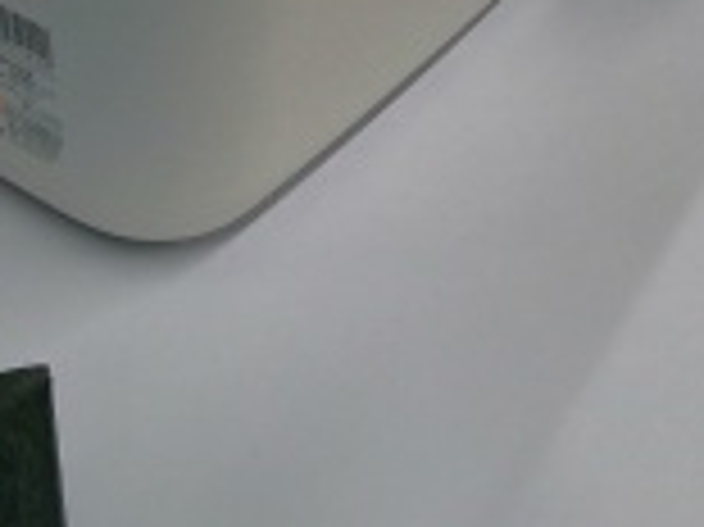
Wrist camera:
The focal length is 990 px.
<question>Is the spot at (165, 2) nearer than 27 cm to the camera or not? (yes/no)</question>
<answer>yes</answer>
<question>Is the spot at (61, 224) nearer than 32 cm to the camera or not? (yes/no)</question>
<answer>yes</answer>
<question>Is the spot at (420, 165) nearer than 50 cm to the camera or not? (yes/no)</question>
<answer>yes</answer>
